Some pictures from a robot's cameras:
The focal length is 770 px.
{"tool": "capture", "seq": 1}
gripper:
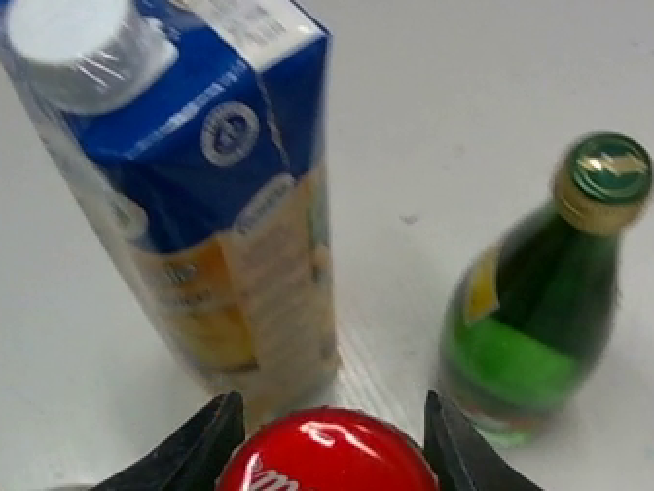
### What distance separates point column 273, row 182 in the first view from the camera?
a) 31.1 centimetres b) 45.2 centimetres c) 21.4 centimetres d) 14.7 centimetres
c

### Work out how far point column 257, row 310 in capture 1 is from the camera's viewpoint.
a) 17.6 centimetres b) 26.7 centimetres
b

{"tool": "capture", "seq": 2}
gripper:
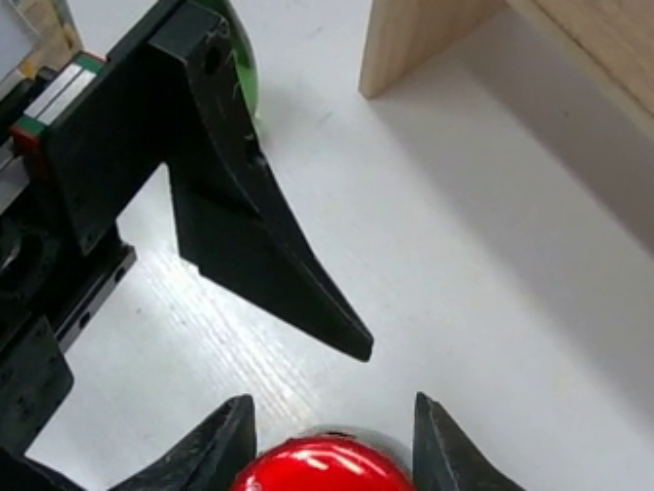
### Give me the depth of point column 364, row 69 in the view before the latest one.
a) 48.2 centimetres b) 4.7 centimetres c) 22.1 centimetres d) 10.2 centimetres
a

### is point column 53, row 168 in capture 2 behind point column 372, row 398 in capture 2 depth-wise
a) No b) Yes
a

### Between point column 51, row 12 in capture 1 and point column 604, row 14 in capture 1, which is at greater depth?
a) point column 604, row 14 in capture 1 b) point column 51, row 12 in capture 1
a

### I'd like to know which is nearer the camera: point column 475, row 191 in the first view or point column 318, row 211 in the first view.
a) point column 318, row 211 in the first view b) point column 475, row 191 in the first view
a

